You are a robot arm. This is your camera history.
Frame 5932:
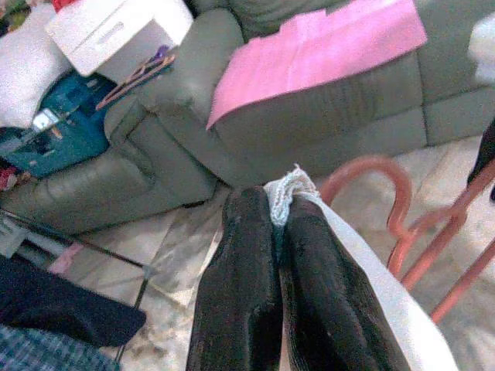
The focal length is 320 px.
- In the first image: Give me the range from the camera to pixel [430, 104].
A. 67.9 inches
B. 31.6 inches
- B
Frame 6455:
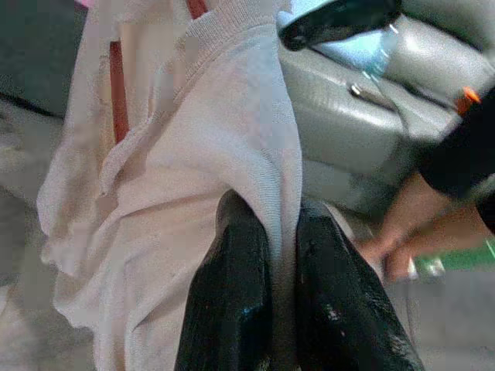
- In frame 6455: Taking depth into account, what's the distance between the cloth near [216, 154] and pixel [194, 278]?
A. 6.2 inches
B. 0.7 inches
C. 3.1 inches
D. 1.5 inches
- D
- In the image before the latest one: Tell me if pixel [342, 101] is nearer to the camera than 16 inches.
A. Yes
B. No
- B
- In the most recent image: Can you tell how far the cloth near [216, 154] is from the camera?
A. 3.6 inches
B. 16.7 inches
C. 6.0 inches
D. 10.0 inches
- A
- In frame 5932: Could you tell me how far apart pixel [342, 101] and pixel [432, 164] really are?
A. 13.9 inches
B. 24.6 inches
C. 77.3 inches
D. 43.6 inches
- A
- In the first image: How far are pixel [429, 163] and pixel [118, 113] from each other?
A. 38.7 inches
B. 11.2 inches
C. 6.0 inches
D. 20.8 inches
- A
